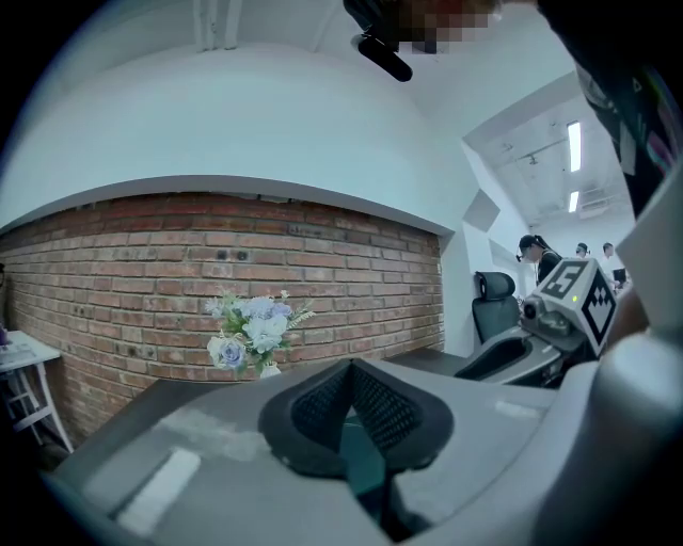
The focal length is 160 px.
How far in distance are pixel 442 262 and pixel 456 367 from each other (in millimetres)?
614

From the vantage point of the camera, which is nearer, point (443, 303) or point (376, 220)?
point (376, 220)

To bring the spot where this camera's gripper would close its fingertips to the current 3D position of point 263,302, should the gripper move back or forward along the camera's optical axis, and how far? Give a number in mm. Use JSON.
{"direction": "forward", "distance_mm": 216}

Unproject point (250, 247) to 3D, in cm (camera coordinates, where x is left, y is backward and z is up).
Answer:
(32.3, -50.7, 9.3)

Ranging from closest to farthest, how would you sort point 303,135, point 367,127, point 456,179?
point 303,135 < point 367,127 < point 456,179

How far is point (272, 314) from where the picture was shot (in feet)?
1.002

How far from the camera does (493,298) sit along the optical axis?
637mm

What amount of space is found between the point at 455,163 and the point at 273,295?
47.90 inches

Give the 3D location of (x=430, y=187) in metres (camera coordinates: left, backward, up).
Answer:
(-0.484, -0.771, 0.491)

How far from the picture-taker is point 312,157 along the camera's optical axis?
1.622 ft

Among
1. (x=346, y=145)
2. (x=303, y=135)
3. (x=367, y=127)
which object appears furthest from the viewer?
(x=367, y=127)

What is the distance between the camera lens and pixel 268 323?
0.956 feet

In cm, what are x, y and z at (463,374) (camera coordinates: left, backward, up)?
(-13.5, -13.9, -11.3)

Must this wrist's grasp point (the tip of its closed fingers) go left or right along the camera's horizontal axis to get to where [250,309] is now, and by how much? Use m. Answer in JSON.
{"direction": "left", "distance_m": 0.203}

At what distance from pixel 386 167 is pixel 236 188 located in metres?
0.620

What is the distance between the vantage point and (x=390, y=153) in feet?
2.197

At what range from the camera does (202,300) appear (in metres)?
0.421

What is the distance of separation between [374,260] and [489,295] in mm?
603

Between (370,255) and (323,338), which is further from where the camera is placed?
(370,255)

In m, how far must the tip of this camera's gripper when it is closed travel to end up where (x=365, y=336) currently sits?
0.574

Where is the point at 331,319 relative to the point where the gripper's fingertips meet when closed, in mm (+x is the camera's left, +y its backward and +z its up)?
(55, -484, -116)

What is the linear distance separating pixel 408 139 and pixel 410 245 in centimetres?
67.6

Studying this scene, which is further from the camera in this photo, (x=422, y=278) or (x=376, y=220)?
(x=422, y=278)

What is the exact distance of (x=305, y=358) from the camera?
21.02 inches

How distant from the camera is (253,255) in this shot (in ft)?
1.668

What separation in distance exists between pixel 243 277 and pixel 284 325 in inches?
11.89

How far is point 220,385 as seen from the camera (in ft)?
1.257
